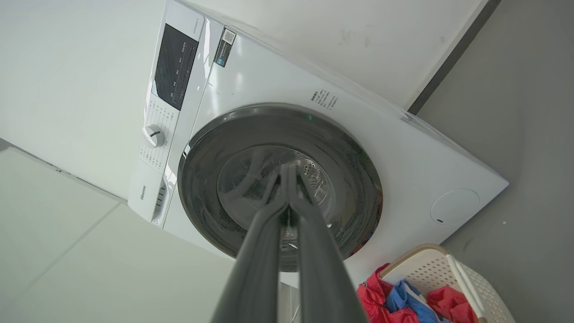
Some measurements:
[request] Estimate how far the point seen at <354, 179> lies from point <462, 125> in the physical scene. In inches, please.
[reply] 21.1 in
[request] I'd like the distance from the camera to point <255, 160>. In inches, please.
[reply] 21.1 in
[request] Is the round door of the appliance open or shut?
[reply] The round door appears to be shut.
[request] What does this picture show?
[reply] It shows a tilted view of a white front-loading washing machine with a dark round door, a light-coloured basket of red and blue fabric beside it, and a dark gripper reaching in from the edge.
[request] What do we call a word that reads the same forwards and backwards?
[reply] A word that reads the same in both directions is called a palindrome.
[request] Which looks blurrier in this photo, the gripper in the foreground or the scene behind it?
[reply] The gripper in the foreground looks blurrier than the scene behind it.
